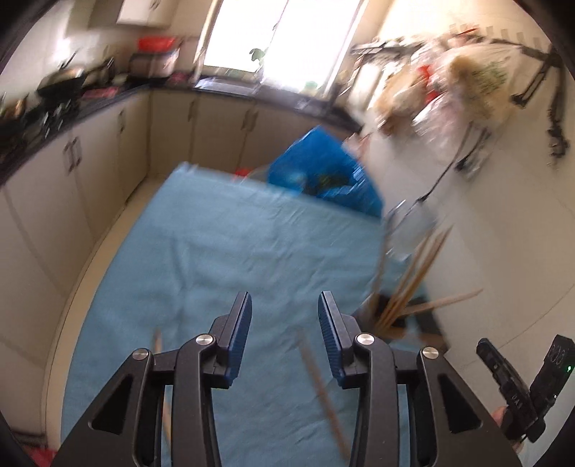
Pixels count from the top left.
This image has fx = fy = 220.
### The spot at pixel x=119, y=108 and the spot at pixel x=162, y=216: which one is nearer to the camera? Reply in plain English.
That would be the spot at pixel x=162, y=216.

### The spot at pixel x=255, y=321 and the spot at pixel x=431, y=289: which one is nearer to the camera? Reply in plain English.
That would be the spot at pixel x=255, y=321.

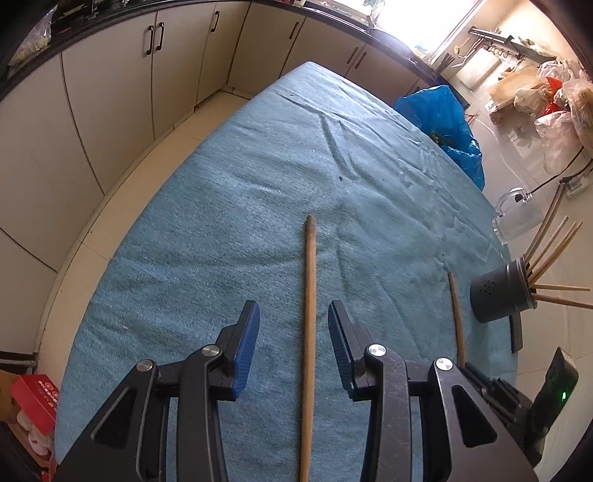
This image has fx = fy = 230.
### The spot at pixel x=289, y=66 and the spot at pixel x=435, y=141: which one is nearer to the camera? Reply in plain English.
That would be the spot at pixel x=435, y=141.

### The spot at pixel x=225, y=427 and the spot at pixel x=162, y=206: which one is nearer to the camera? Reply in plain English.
That would be the spot at pixel x=225, y=427.

